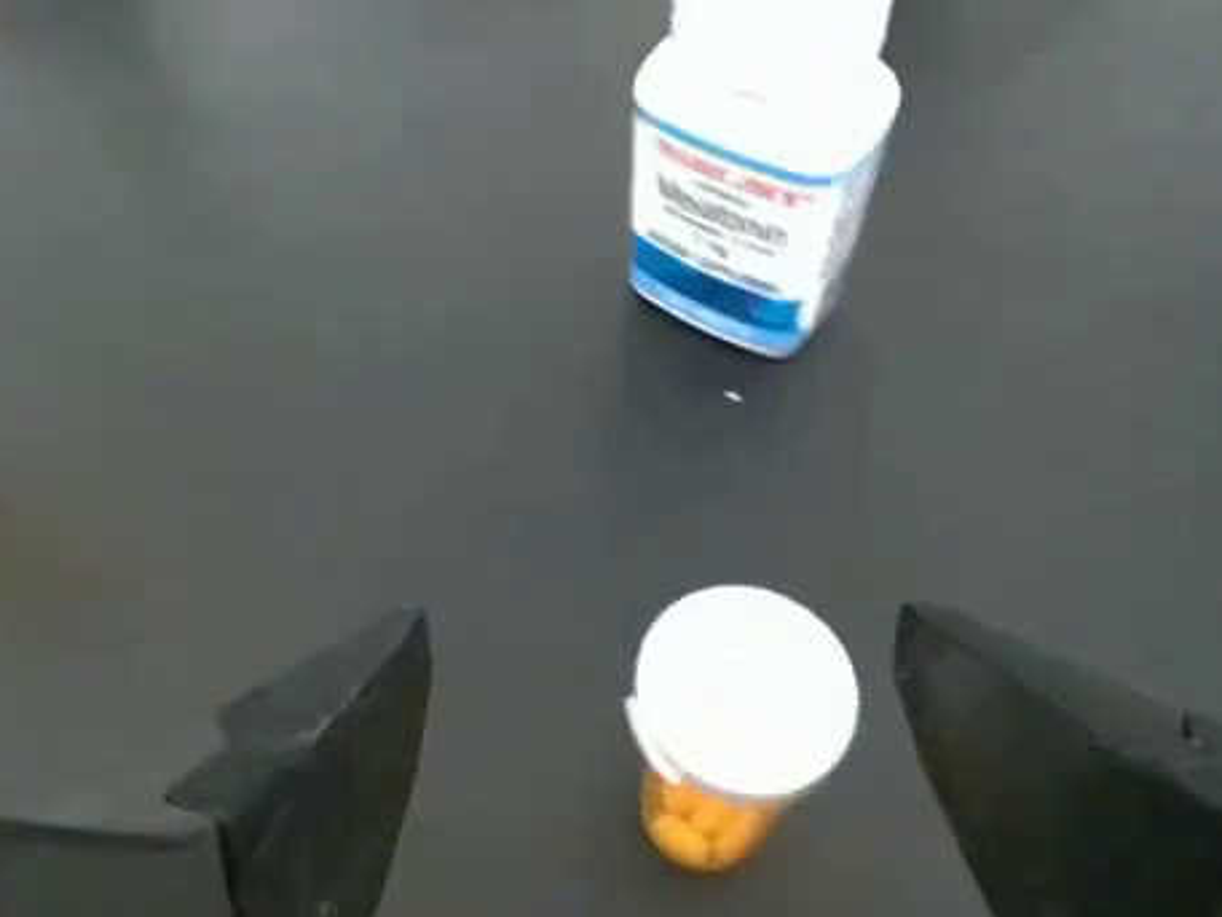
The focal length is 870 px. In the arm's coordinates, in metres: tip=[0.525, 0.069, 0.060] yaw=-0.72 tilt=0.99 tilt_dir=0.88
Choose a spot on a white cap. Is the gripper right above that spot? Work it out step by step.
White cap: at (740, 730)
Spot straight below the gripper: (661, 638)
Gap right in the picture ≈ 0.008 m
Gap up in the picture ≈ -0.011 m
Picture right, in the arm's axes = (cos(yaw), sin(yaw)) = (cos(-0.72), sin(-0.72)) = (0.752, -0.659)
Picture up, in the arm's axes = (-sin(yaw), cos(yaw)) = (0.659, 0.752)
Move = gap right × picture right + gap up × picture up = 0.008 × (0.752, -0.659) + (-0.011) × (0.659, 0.752) = (-0.001, -0.014) m
Target = tip + move = (0.525, 0.069) + (-0.001, -0.014) = (0.524, 0.055) m
Distance to move = √((-0.001)² + (-0.014)²) = 0.014 m
Lined up (within 0.02 m)? 0.014 < 0.02, so yes
